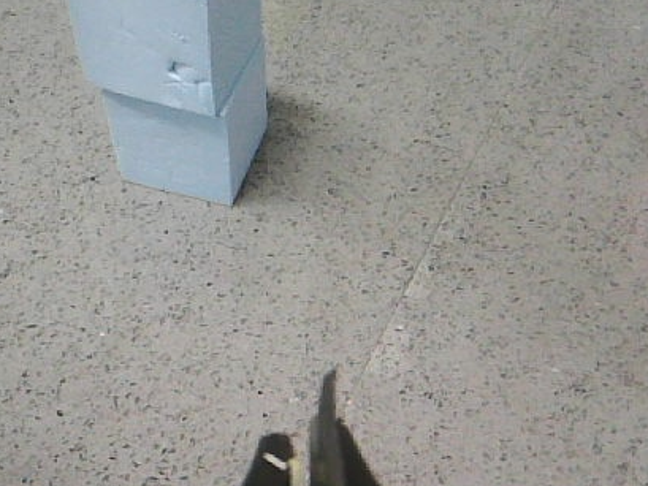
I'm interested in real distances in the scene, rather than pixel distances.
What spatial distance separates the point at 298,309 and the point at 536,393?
10.8 centimetres

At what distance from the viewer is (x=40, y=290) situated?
1.136 feet

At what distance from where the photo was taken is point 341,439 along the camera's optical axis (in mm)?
109

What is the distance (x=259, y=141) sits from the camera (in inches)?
15.89

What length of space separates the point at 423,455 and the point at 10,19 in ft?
1.131

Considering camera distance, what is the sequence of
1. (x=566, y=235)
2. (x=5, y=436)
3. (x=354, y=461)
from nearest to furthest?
1. (x=354, y=461)
2. (x=5, y=436)
3. (x=566, y=235)

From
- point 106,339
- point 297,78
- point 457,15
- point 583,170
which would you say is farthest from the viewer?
point 457,15

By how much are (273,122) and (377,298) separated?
0.122 m

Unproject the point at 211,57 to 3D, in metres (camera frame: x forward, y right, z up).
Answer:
(0.312, -0.045, 0.073)

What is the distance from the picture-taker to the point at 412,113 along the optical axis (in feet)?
1.412

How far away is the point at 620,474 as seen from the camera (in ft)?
1.020

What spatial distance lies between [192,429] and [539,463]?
5.47 inches

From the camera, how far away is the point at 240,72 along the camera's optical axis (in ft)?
1.140

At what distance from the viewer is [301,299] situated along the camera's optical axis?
13.85 inches

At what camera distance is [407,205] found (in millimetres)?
390

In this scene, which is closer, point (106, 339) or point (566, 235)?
point (106, 339)

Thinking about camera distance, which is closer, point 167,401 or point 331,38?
point 167,401

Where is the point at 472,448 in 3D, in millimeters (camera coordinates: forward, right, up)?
(313, 60, -83)

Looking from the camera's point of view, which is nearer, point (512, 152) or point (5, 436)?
point (5, 436)

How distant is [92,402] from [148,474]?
40 mm

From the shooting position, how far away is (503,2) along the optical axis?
0.495 m

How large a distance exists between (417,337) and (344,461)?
0.246 meters

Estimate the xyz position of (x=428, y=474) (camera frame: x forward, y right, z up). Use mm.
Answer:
(305, 41, -91)
